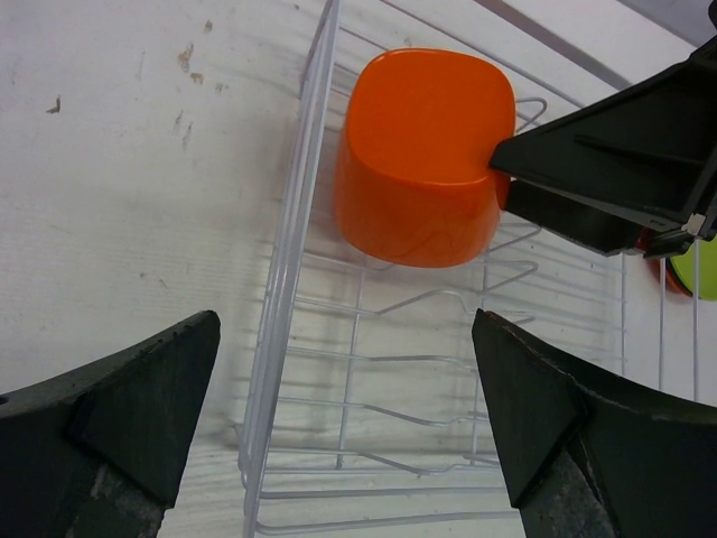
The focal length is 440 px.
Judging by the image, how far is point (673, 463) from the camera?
5.2 centimetres

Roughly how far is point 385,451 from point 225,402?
121mm

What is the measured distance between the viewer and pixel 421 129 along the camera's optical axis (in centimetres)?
20.5

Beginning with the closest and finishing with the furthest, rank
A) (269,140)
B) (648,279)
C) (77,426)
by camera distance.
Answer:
(77,426) < (269,140) < (648,279)

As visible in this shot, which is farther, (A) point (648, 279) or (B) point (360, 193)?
(A) point (648, 279)

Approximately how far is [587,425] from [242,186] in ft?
0.838

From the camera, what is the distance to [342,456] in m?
0.297

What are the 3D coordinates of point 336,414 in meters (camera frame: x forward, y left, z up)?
(0.299, 0.020, -0.097)

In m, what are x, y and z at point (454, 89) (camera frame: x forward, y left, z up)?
(0.208, -0.042, 0.088)

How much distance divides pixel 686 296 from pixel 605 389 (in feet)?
1.802

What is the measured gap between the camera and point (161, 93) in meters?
0.267

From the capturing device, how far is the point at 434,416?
33.4cm

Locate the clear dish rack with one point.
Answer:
(292, 258)

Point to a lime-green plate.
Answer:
(707, 268)

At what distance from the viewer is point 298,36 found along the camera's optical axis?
1.029 feet

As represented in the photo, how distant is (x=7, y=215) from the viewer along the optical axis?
22.6 centimetres

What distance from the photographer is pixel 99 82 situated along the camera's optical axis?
25.2 centimetres

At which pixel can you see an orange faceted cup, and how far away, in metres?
(420, 157), 0.202 metres

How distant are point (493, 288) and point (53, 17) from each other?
0.350 metres

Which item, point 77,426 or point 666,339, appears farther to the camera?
point 666,339
